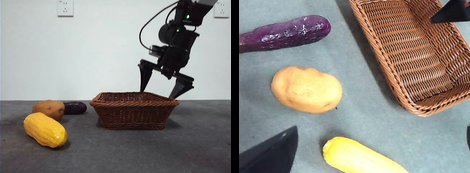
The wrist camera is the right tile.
The left-right offset of the basket at pixel (415,40) with respect to the end effector is 6.6 cm right.
The along-axis distance from the fingertips to the basket at pixel (415,40) works out to 40.2 cm.
